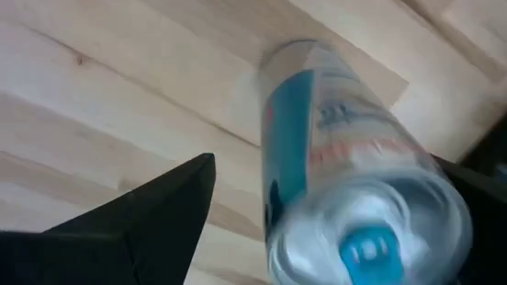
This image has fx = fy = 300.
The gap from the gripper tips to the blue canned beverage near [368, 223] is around 1.5 in.
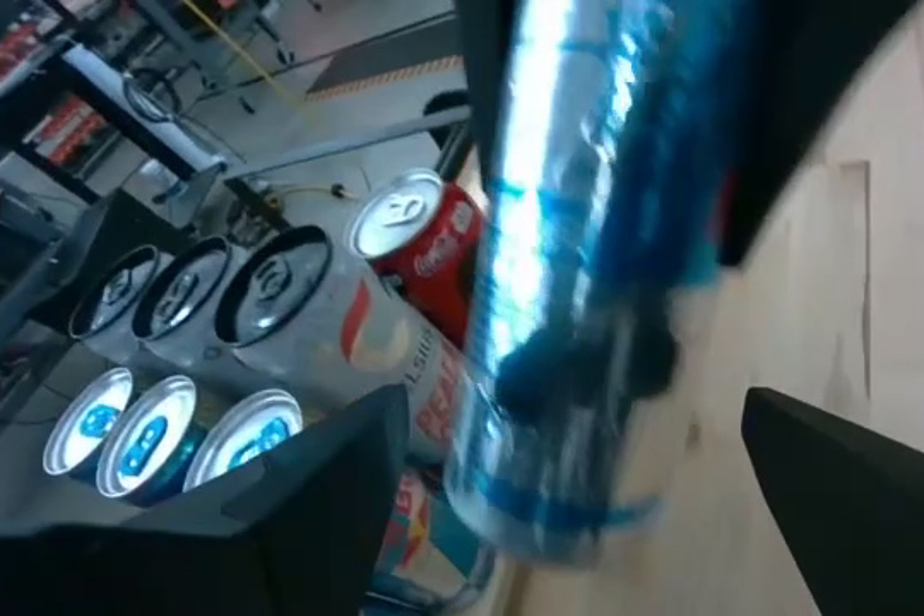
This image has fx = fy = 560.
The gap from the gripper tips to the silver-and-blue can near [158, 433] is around 7.5 in.
